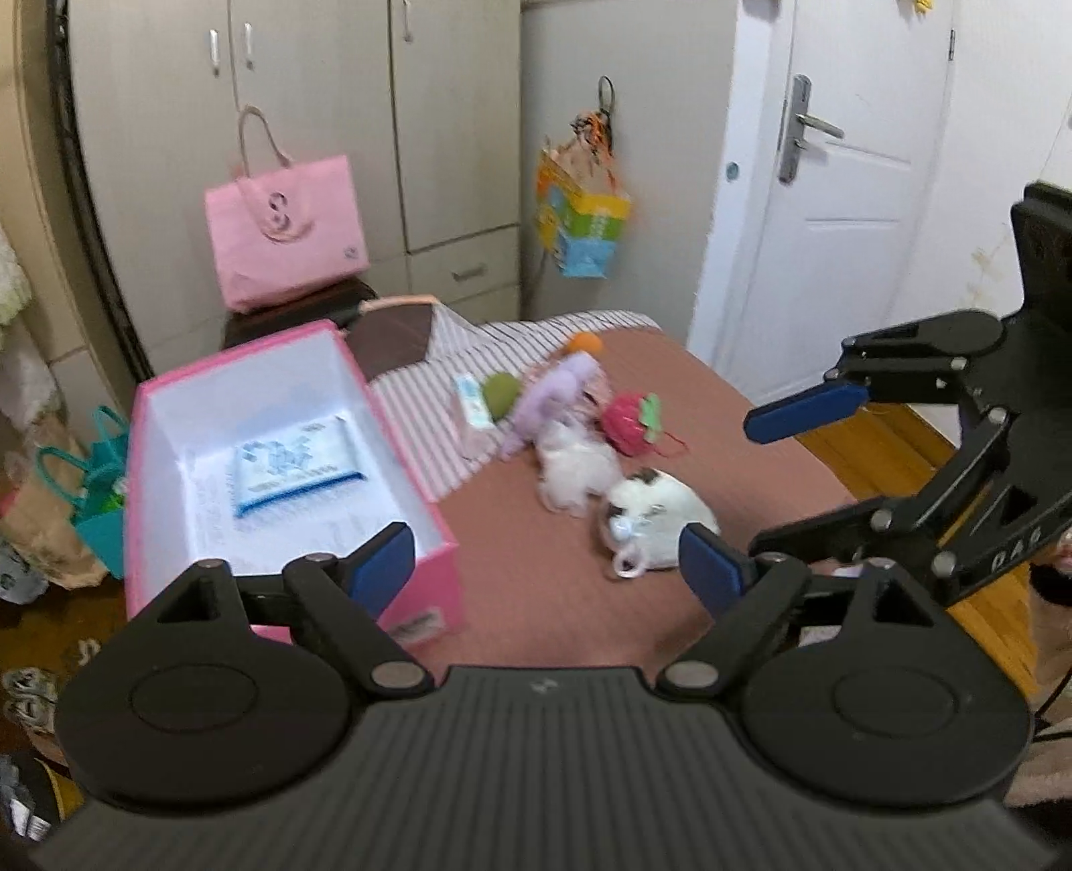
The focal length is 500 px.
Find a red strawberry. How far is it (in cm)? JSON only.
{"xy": [630, 418], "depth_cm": 46.7}
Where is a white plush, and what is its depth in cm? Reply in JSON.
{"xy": [660, 512], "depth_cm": 35.3}
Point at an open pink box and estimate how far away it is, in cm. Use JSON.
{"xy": [429, 583], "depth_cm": 26.8}
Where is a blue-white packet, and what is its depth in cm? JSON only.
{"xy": [294, 469], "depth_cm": 41.4}
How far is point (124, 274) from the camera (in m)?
0.75
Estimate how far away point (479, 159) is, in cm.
115.5
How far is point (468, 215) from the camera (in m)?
1.24
